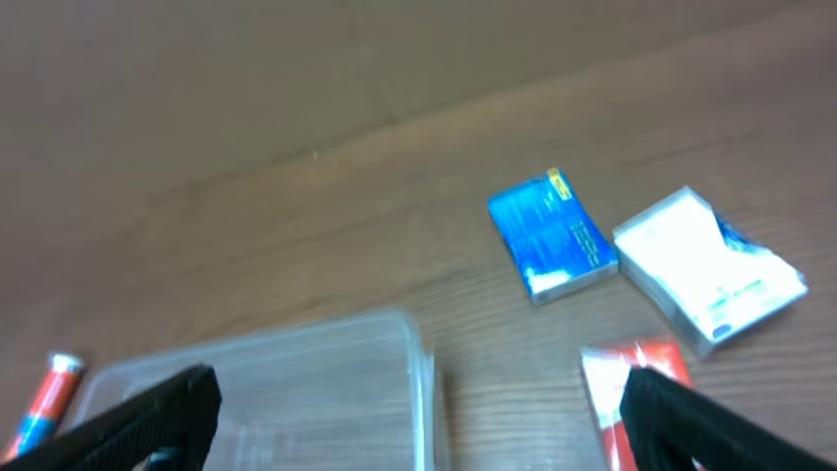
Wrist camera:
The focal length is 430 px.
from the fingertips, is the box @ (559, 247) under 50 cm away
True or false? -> True
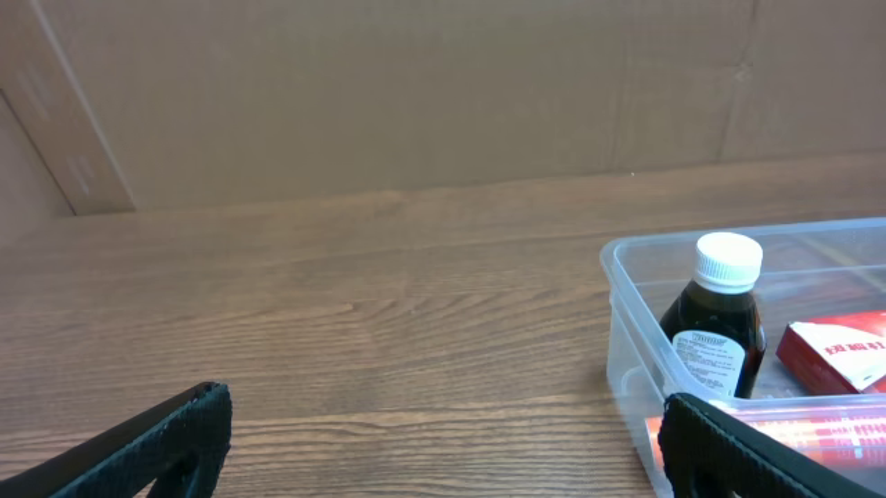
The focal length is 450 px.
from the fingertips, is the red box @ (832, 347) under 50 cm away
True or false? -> True
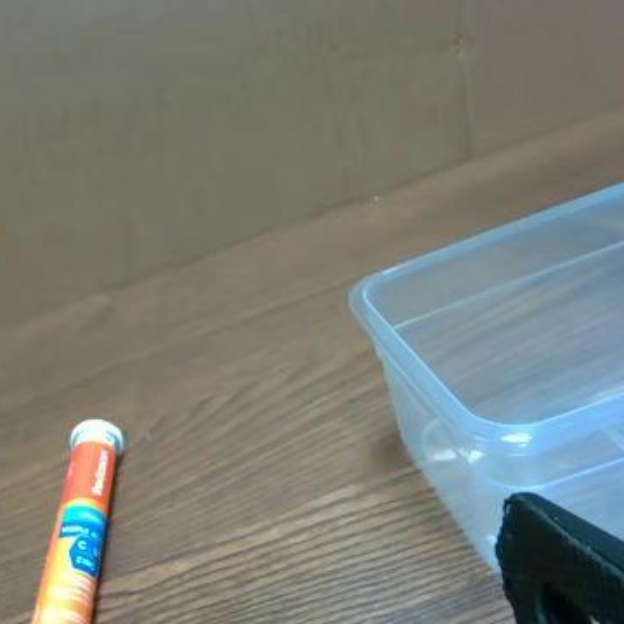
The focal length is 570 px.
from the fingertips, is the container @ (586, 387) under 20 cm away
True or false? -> False
